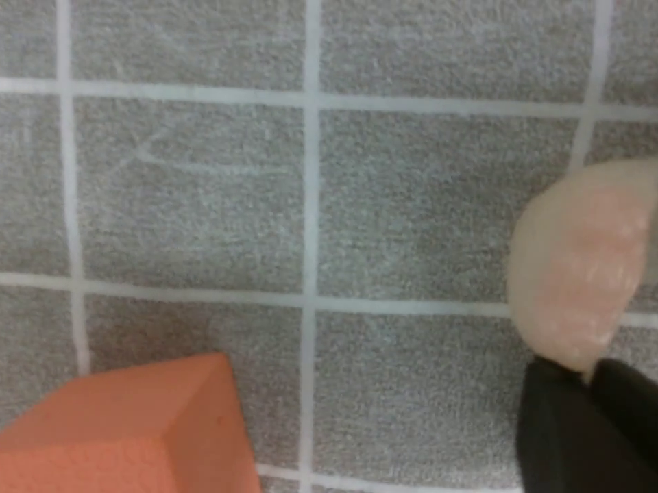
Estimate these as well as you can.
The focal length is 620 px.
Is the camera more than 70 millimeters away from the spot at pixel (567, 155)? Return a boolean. True
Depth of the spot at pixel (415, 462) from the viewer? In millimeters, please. Close to 129 millimeters.
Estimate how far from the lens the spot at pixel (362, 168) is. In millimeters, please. Approximately 117 millimeters.
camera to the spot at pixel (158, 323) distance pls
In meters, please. About 0.127 meters.
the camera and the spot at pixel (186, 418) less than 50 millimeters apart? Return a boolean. False
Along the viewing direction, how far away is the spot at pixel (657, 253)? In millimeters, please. Estimated at 116 millimeters.
